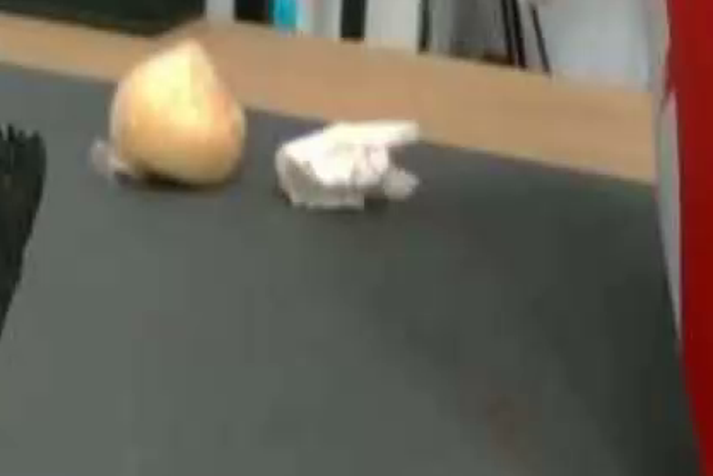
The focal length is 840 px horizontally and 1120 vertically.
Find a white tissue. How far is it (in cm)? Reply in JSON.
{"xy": [337, 166], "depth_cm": 47.5}
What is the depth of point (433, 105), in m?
0.693
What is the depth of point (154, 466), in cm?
28.8
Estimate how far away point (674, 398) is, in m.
0.346
